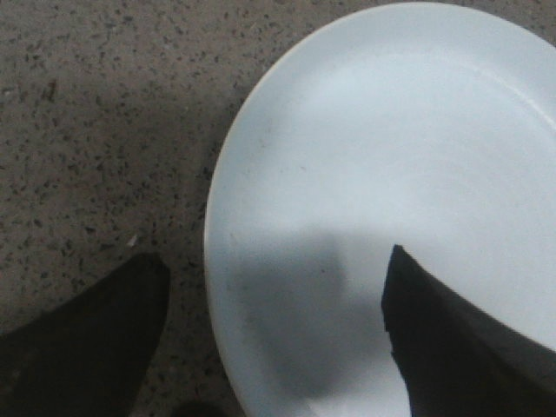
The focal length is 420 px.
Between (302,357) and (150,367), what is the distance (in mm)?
51

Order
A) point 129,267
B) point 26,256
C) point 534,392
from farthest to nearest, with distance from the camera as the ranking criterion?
1. point 26,256
2. point 129,267
3. point 534,392

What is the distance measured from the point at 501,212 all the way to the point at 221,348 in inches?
5.07

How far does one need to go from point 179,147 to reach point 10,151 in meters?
0.06

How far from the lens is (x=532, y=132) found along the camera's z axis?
19.1 centimetres

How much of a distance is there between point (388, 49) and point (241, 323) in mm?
122

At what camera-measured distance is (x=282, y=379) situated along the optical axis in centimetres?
14.3

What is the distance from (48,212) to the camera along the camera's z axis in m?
0.14

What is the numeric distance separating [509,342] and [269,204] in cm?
9.4

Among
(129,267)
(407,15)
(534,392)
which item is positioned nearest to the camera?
(534,392)

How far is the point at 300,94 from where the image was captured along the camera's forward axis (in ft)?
0.53

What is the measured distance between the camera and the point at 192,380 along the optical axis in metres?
0.14

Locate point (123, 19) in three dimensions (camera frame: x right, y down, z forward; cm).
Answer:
(-5.9, -6.5, 16.4)

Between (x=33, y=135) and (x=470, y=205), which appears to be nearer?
(x=33, y=135)

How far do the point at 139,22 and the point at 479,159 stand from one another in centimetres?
15.0

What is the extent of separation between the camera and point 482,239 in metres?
0.18

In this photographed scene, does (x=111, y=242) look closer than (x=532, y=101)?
Yes

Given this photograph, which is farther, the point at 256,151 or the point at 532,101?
the point at 532,101

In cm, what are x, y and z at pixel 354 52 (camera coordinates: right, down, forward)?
(3.0, -5.4, 16.9)

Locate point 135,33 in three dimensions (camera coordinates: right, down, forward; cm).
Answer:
(-5.5, -6.0, 16.4)

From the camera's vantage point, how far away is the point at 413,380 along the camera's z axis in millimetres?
98

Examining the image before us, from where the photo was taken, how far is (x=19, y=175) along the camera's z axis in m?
0.14

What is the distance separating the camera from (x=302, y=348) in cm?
15.1
